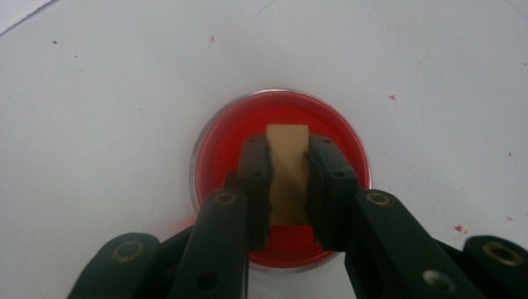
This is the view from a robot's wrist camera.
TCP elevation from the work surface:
1.8 centimetres
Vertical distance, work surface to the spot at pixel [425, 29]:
0.0 centimetres
